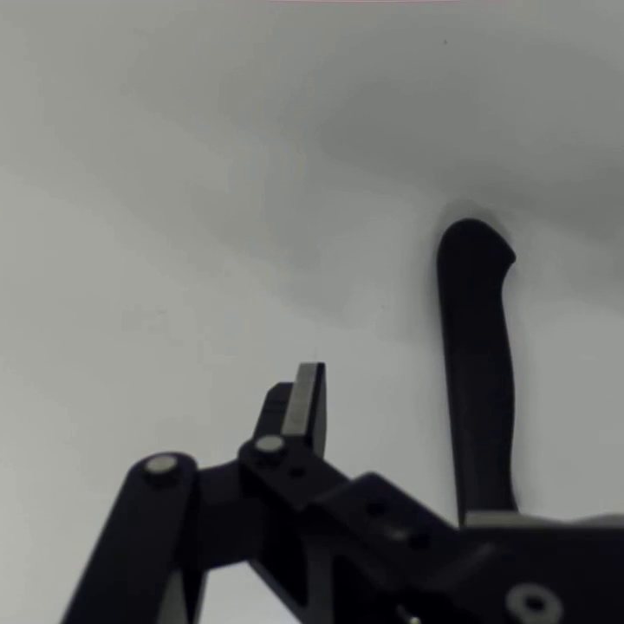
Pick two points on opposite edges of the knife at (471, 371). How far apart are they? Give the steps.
Physical size ≈ 2.1 cm
Opposite edges: (445, 372), (512, 371)
Size in the image = √((512 − 445)² + (372 − 371)²) = 67 px
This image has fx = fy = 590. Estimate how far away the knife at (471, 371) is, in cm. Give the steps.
Depth = focal length × physical size / size in the image = 590 × 2.1 / 67 = 18.5 cm
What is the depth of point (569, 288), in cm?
19.0
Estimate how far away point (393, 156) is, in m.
0.185
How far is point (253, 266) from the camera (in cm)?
18.6
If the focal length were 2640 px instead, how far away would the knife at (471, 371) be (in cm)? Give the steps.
Depth = focal length × physical size / size in the image = 2640 × 2.1 / 67 = 82.7 cm
